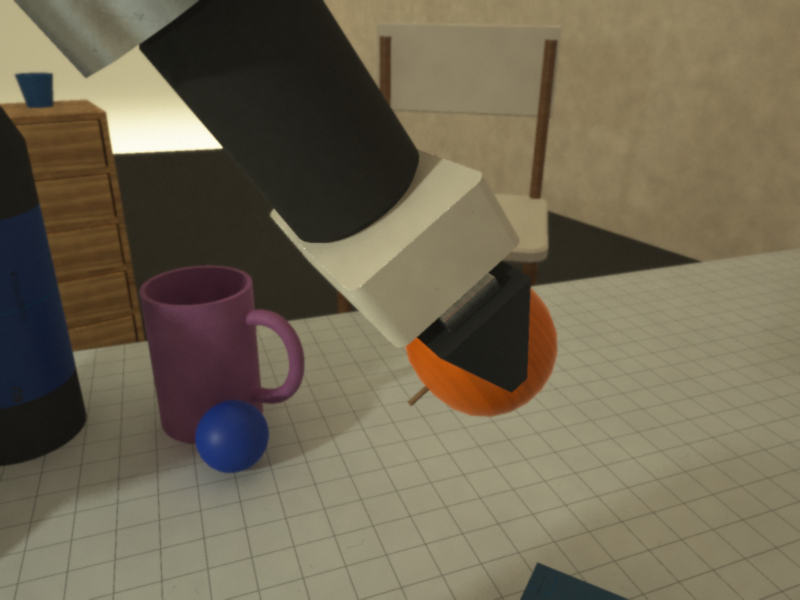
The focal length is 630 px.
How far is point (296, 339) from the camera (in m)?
0.391
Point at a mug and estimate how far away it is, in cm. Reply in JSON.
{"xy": [209, 345], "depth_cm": 38.0}
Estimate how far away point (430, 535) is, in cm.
33.7
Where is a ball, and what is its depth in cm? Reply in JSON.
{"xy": [232, 436], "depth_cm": 35.9}
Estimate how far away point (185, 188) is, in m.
3.430
